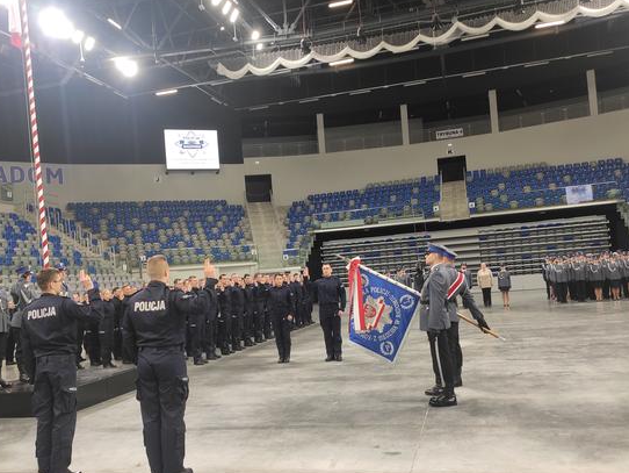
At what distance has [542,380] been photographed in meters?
6.69

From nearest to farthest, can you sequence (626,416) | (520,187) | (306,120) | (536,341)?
(626,416) → (536,341) → (520,187) → (306,120)

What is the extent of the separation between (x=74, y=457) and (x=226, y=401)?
2.20 metres

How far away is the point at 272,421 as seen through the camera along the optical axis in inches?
225

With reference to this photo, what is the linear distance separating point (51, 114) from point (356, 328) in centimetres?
2209

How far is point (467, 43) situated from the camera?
23.7 meters

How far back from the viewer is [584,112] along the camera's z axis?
1151 inches

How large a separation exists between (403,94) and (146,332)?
2757 cm

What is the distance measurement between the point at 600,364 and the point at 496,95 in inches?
1023

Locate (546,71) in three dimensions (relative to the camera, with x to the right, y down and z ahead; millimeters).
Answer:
(11443, -8133, 28116)

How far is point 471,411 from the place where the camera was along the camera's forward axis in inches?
218

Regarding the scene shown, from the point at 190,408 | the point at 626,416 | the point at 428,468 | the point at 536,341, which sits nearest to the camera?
the point at 428,468

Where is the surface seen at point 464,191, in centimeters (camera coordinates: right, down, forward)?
(763, -229, 2866)

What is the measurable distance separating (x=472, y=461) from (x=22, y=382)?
6354 mm

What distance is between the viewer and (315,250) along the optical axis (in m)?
30.0

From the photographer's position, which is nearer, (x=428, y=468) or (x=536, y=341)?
(x=428, y=468)

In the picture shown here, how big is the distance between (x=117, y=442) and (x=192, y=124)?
25339 mm

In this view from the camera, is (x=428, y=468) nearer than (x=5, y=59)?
Yes

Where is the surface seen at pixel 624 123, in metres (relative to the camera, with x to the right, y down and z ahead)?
(15.37, -5.56, 28.08)

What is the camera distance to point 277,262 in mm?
27610

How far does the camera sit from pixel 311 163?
1262 inches

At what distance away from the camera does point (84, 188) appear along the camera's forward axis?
1078 inches

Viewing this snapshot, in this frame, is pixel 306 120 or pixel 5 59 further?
pixel 306 120
